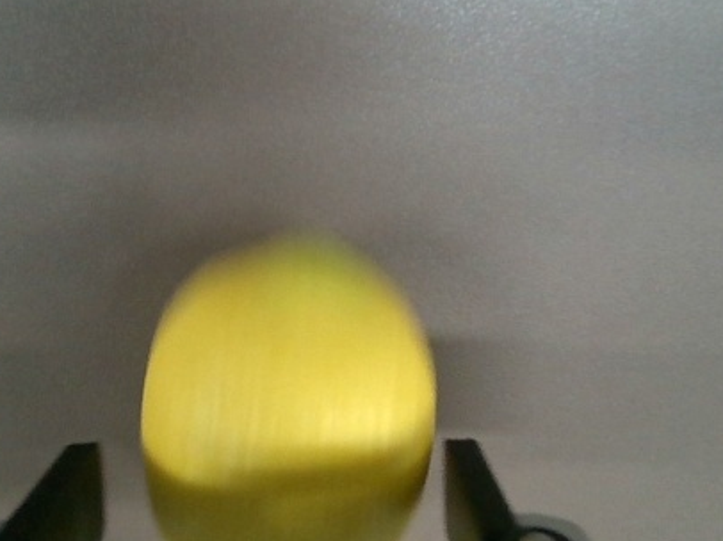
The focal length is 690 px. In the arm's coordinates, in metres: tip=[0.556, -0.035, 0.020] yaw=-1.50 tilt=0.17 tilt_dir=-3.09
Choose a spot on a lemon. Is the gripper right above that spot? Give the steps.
Lemon: pixel (289, 447)
Where the gripper would land: (274, 459)
Error right in the picture ≈ 0.006 m
Error up in the picture ≈ 0.028 m
Picture right, in the arm's axes = (cos(yaw), sin(yaw)) = (cos(-1.50), sin(-1.50)) = (0.071, -0.997)
Picture up, in the arm's axes = (-sin(yaw), cos(yaw)) = (0.997, 0.071)
Move = error right × picture right + error up × picture up = 0.006 × (0.071, -0.997) + 0.028 × (0.997, 0.071) = (0.028, -0.004) m
Goal = tip + move = (0.556, -0.035) + (0.028, -0.004) = (0.584, -0.039) m
Distance to move = √(0.028² + (-0.004)²) = 0.028 m
Lined up (within 0.02 m)? 0.028 ≥ 0.02, so no
